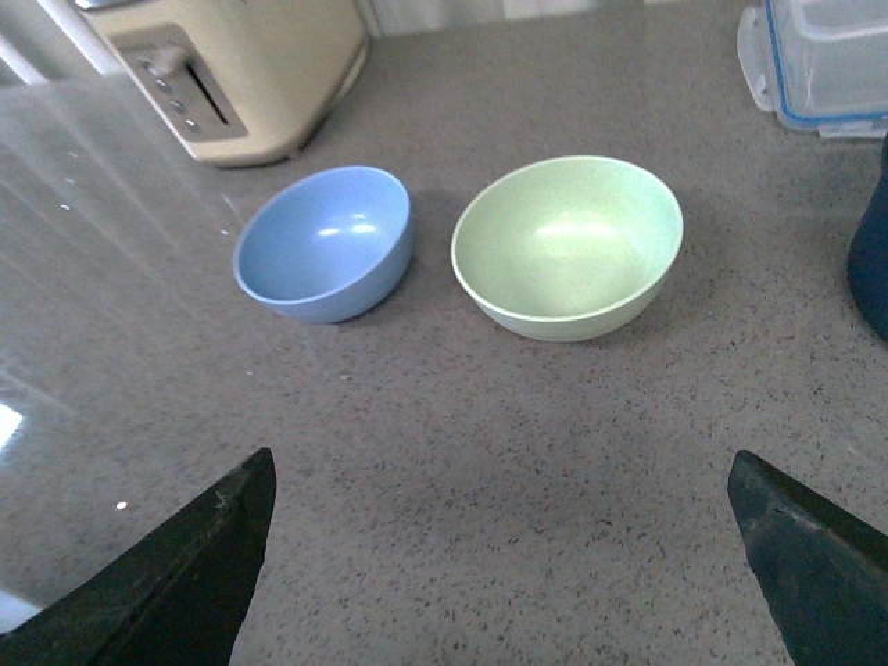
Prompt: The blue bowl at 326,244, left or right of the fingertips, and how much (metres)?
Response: left: 0.102

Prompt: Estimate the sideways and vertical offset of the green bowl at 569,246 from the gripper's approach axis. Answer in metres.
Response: right: 0.075 and down: 0.062

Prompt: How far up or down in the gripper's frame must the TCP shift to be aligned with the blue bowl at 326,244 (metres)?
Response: down: 0.084

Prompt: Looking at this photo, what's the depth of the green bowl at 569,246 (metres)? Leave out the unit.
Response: 0.373

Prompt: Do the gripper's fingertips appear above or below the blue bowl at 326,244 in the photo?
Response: below

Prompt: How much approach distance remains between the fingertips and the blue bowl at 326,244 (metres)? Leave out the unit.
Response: 0.339

